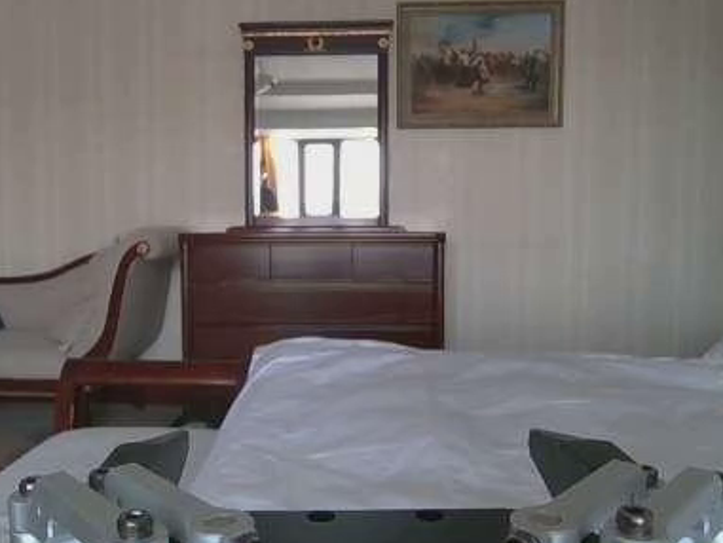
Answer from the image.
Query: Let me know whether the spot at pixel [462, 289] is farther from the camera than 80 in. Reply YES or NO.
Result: YES
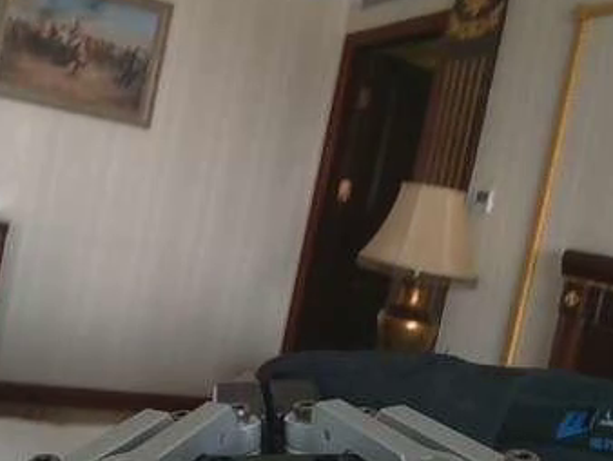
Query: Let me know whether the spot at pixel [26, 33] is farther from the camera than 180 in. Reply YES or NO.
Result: NO
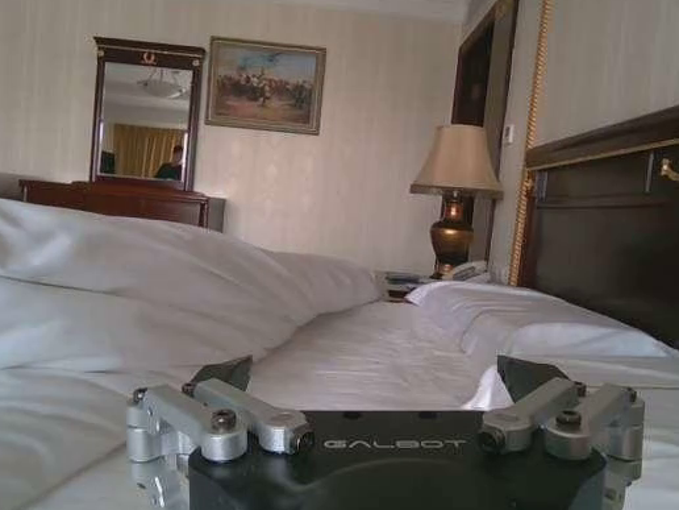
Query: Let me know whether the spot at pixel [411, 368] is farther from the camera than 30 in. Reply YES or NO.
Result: YES
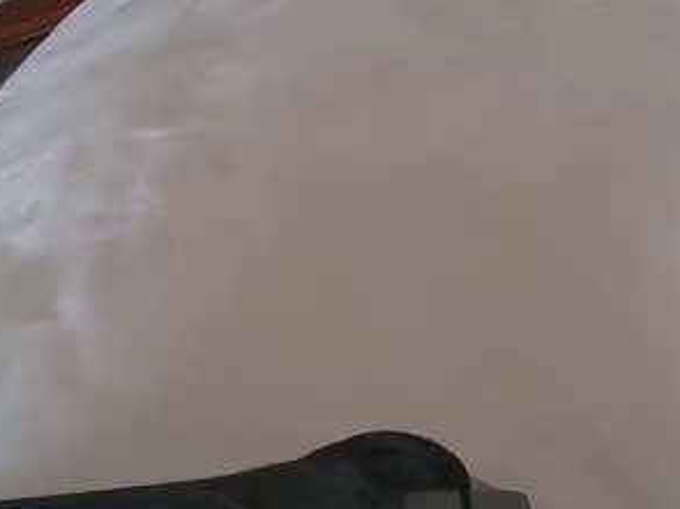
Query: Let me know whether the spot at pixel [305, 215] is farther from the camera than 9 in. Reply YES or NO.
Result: YES
